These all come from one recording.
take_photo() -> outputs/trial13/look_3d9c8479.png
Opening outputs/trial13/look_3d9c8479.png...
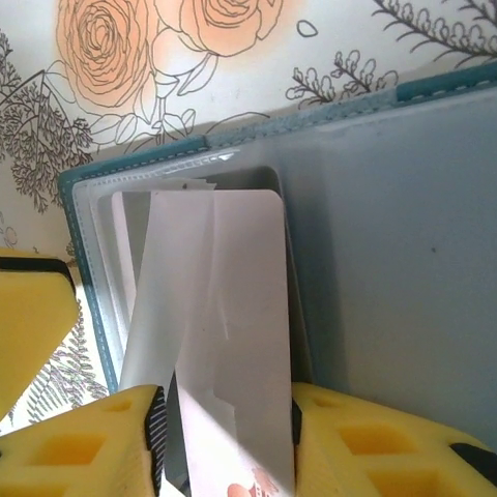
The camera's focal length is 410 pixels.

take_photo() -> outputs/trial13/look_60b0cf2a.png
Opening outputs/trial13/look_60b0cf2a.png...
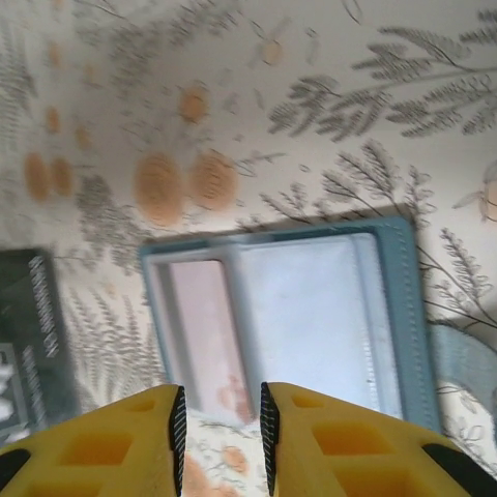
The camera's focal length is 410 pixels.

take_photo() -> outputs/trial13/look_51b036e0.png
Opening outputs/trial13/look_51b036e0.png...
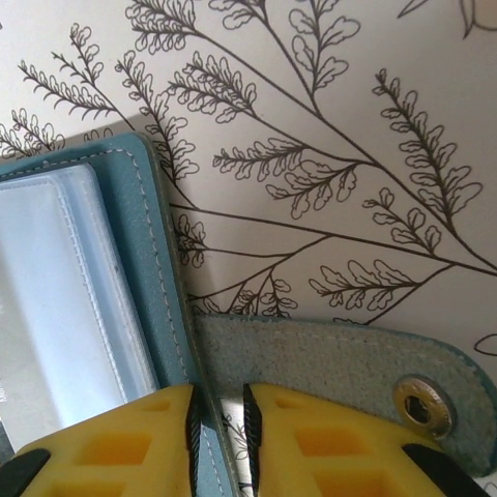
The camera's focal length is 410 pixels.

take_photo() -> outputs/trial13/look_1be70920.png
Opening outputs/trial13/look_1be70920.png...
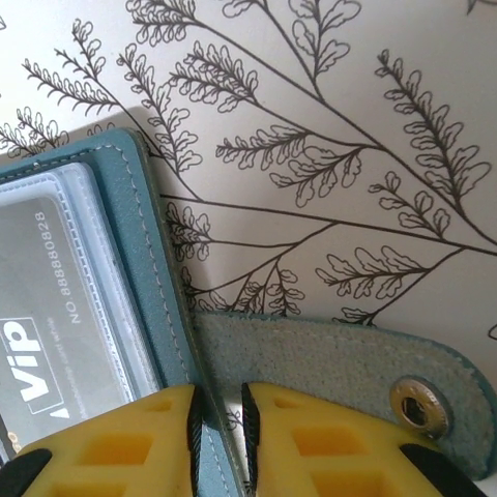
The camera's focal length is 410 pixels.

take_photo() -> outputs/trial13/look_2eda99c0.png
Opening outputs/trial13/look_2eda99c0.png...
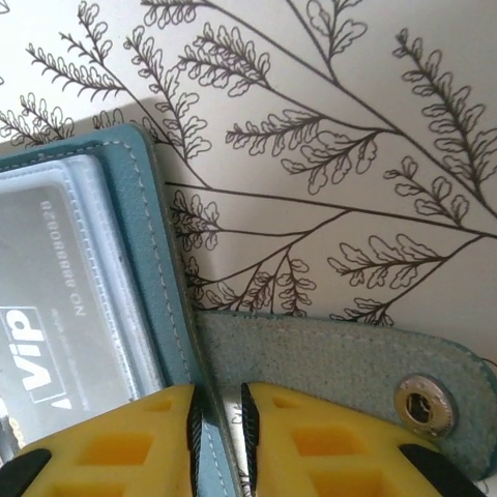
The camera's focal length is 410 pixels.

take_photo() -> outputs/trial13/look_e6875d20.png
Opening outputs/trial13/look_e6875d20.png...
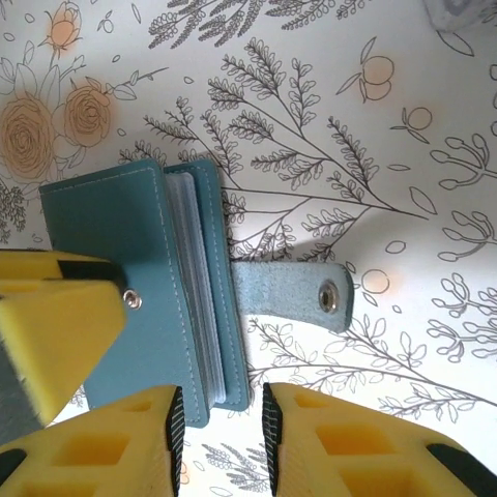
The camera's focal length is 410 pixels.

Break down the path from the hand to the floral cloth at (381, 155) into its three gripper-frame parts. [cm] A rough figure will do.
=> 5 cm to the right, 4 cm up and 6 cm forward
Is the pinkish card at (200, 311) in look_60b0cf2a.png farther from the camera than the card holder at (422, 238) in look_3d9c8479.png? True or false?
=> true
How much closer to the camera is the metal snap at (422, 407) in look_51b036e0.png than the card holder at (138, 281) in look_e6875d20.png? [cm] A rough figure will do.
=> 9 cm
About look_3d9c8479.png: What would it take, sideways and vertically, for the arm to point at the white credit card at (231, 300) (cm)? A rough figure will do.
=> 0 cm to the right and 3 cm up
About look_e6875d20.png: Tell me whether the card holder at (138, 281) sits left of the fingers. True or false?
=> true
